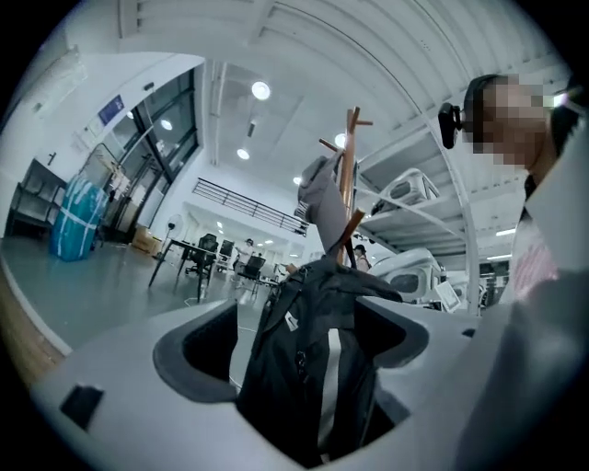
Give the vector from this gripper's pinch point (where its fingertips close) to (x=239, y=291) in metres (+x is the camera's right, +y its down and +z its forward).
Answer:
(-1.262, 1.251, 2.724)

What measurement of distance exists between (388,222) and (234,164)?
22.026 feet

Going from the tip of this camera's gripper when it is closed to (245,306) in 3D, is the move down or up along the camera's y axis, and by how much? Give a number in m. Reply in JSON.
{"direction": "down", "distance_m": 1.167}

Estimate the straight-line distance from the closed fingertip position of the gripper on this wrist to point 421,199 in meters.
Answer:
0.68

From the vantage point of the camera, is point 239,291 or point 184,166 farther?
point 184,166

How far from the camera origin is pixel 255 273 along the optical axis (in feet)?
11.00

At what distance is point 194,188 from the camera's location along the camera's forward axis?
489.7cm

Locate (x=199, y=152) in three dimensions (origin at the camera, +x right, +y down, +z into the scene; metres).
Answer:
(-3.673, -3.063, 4.204)

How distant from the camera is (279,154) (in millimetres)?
4654

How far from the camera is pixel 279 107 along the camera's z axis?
3.01 metres

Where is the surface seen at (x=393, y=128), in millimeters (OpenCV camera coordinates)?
(1205, -1297, 1265)

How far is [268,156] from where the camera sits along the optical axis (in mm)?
4902

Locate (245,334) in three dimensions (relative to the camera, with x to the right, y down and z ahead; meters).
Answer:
(-0.531, 1.065, 1.214)

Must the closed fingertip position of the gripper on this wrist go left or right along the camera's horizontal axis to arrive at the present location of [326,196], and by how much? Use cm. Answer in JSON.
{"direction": "right", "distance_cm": 5.1}

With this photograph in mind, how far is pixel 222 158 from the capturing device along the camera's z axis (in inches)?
212.07

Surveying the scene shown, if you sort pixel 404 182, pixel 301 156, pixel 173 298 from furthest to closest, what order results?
pixel 301 156 > pixel 173 298 > pixel 404 182

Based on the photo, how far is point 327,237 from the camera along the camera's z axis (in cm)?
26.9

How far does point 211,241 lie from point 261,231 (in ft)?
9.01

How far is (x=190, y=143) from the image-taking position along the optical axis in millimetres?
3811

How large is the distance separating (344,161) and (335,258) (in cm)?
27.2

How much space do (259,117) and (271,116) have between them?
0.39m

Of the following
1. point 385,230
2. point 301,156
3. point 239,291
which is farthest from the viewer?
point 301,156

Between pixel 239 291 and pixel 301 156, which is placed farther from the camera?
pixel 301 156

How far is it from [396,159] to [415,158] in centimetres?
12.5

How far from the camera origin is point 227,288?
274.8cm

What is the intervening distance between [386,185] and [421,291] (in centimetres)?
85.2
